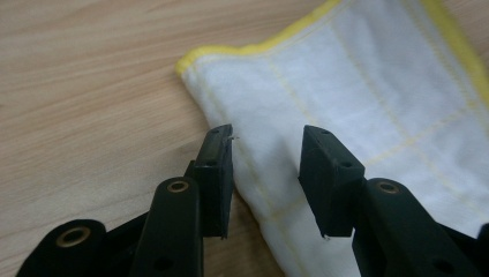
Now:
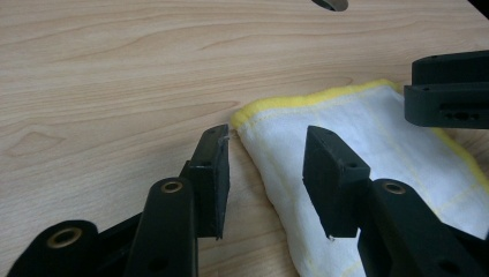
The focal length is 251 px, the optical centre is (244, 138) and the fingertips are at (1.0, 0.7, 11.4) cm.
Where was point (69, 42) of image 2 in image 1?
[11, 17]
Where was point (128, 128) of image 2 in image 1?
[69, 91]
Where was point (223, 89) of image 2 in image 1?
[169, 46]
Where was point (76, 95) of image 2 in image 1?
[17, 65]
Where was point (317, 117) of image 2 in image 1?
[268, 61]
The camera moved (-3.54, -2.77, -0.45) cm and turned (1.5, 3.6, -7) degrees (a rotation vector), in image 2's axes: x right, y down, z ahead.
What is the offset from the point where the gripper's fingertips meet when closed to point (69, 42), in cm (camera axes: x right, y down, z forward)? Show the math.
In image 1: (11, 17)
Lens distortion: small
With the camera's turn undone = (11, 17) rotated by (-1.5, -3.6, 7) degrees = (1, -12)
Shift in x = 1 - 69 = -68 px
Pixels from centre = 1 - 244 = -243 px
Depth = (focal length · move right - pixels from centre · move ahead) / shift = (251 · (-3.54) - (-243) · (-0.45)) / (-68) = (-888.54 - 109.35) / (-68) = -997.89 / (-68) = 14.7 cm
Right of the camera ≈ -10.4 cm
Down from the camera ≈ -5.7 cm
Offset = (right, down, depth) - fingertips = (-10.4, -5.7, 14.7) - (1.0, 0.7, 11.4) = (-11.4, -6.4, 3.3) cm
Between the fingers? no
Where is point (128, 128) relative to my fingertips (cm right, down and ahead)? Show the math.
In image 1: (69, 91)
Lens distortion: small
With the camera's turn undone = (69, 91) rotated by (-1.5, -3.6, 7) degrees = (53, 73)
Shift in x = 53 - 128 = -75 px
Pixels from centre = 53 - 244 = -191 px
Depth = (focal length · move right - pixels from centre · move ahead) / shift = (251 · (-3.54) - (-191) · (-0.45)) / (-75) = (-888.54 - 85.95) / (-75) = -974.49 / (-75) = 13.0 cm
Right of the camera = (x - centre x) · depth / focal length = (128 - 244) · 13.0 / 251 = -6.0 cm
Down from the camera = (y - centre y) · depth / focal length = (128 - 138) · 13.0 / 251 = -0.5 cm
Offset = (right, down, depth) - fingertips = (-6.0, -0.5, 13.0) - (1.0, 0.7, 11.4) = (-7.0, -1.2, 1.6) cm
Between the fingers? no
